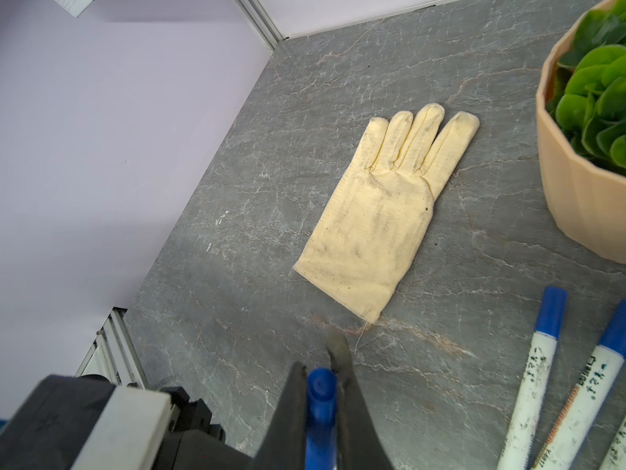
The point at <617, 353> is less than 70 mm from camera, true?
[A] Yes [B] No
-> [B] No
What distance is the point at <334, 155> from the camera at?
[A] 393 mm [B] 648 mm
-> [A] 393 mm
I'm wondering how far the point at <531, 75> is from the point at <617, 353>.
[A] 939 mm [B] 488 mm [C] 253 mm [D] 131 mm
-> [C] 253 mm
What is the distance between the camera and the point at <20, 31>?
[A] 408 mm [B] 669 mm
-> [A] 408 mm
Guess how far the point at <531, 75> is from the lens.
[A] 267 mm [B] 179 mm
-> [A] 267 mm
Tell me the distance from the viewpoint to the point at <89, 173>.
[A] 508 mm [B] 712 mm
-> [A] 508 mm
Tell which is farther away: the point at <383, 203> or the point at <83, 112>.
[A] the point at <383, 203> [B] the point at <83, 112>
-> [B] the point at <83, 112>
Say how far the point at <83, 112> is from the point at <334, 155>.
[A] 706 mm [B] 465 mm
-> [B] 465 mm
